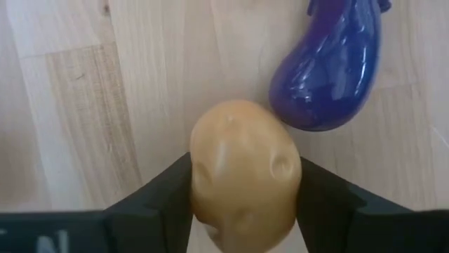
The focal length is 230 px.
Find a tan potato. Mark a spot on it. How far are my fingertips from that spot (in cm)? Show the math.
Where the fingertips would meet: at (245, 164), depth ≈ 10.9 cm
Tan potato: at (247, 161), depth ≈ 7.5 cm
Forward = object depth − fingertip depth = 7.5 − 10.9 = -3.4 cm
Right of the fingertips ≈ -0.3 cm
Down from the fingertips ≈ -0.7 cm
Straight-line distance = √(forward² + right² + down²) = √((-3.4)² + (-0.3)² + (-0.7)²) = 3.5 cm
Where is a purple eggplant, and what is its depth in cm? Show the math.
Pixel: (321, 83)
Edge pixels: (292, 51), (375, 72)
Span in the image = √((375 − 292)² + (72 − 51)²) = 86 px
True span ≈ 2.3 cm
Depth = focal length × true span ÷ span in the image = 230 × 2.3 ÷ 86 = 6.2 cm
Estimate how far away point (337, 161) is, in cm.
9.5
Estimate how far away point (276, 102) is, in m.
0.071
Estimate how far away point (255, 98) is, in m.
0.092
